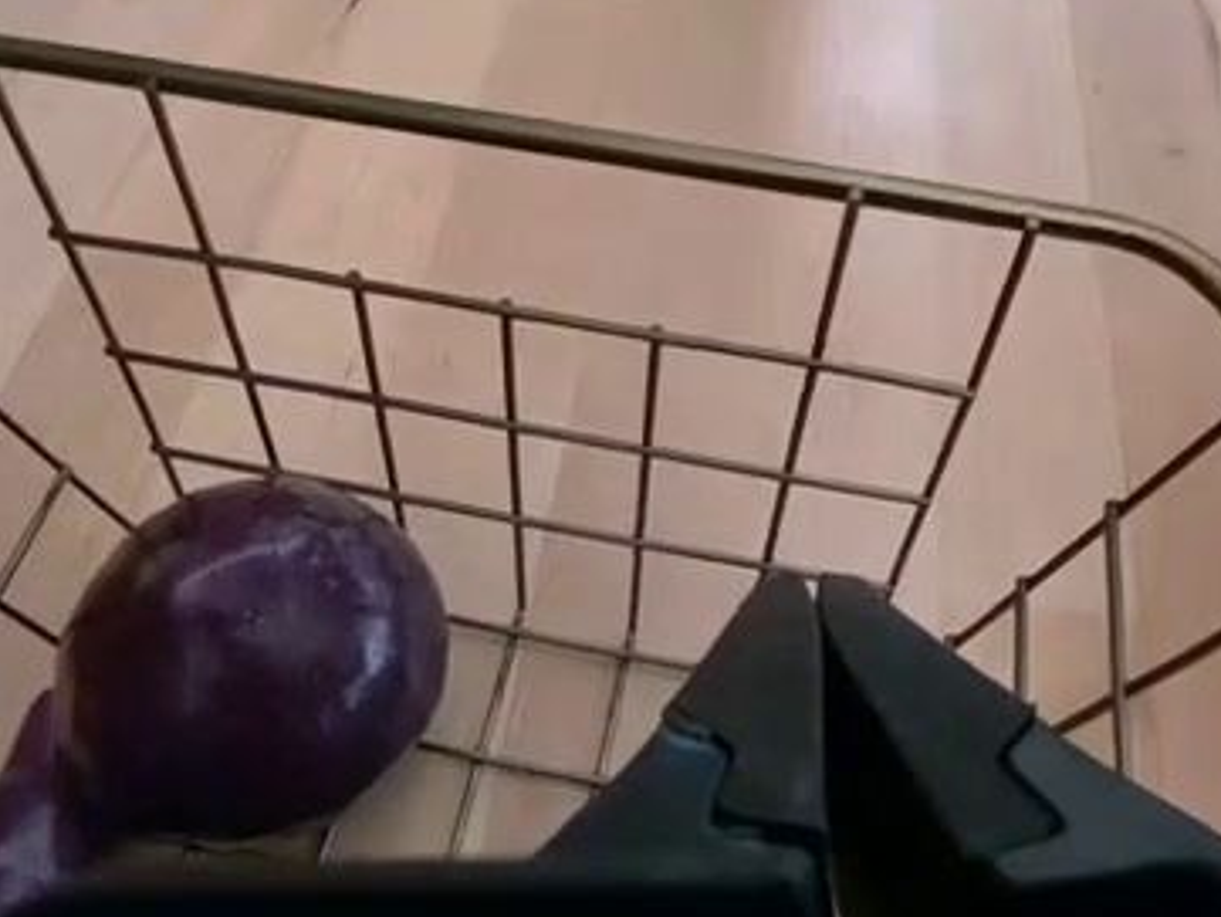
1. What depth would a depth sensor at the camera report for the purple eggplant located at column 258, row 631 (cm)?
about 18.5cm
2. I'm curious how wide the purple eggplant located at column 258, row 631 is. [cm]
about 6.7cm
